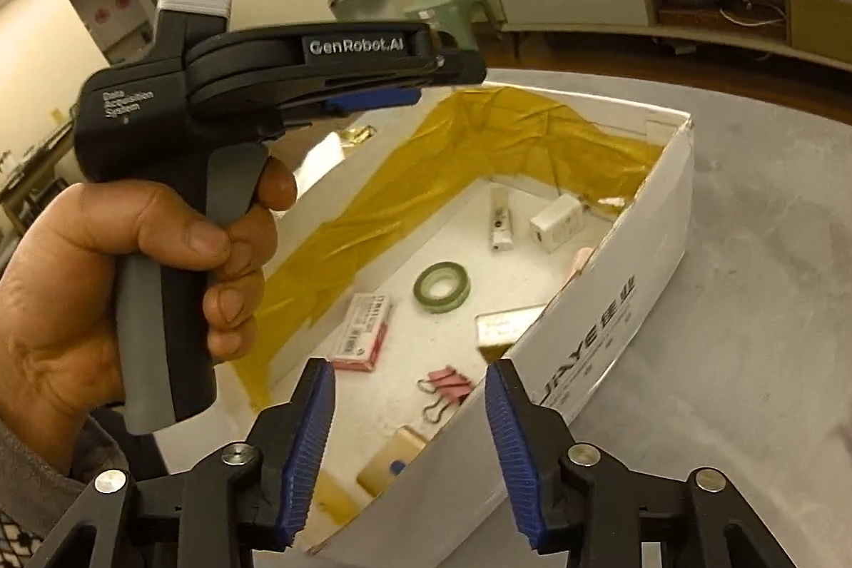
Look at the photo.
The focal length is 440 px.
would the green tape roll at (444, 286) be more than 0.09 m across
no

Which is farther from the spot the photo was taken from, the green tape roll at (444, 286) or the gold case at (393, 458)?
Probably the green tape roll.

